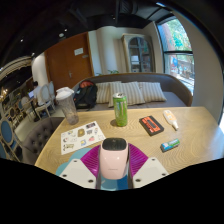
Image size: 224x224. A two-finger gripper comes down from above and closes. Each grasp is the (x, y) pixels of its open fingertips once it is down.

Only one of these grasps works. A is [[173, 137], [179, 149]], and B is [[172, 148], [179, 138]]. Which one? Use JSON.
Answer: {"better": "A", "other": "finger_hits_object"}

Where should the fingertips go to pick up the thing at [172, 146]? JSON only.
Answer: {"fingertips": [[167, 141], [172, 151]]}

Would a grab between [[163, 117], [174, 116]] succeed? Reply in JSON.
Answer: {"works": true}

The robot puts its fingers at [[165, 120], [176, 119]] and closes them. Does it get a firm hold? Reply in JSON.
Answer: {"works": true}

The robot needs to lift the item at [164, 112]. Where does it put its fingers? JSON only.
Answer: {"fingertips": [[166, 123], [178, 121]]}

